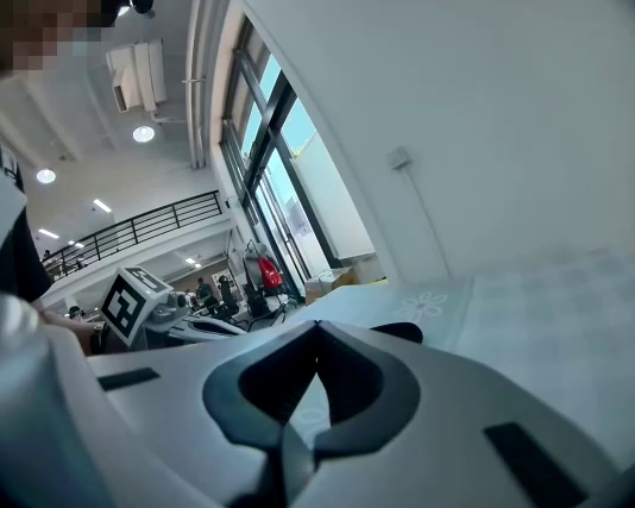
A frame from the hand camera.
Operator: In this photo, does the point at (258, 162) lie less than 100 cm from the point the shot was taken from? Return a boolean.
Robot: False
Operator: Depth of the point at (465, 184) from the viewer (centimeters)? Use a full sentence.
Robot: Along the camera's viewing axis, the point at (465, 184) is 54.0 cm out.
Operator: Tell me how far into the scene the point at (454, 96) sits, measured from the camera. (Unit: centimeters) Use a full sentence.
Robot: In this image, the depth of the point at (454, 96) is roughly 40.9 cm.
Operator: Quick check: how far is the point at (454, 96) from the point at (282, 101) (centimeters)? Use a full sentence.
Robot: Between the point at (454, 96) and the point at (282, 101), the distance is 174.2 cm.
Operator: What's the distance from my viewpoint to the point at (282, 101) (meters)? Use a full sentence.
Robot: The estimated depth of the point at (282, 101) from the camera is 1.496 m.
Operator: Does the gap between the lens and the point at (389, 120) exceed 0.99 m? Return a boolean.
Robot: False
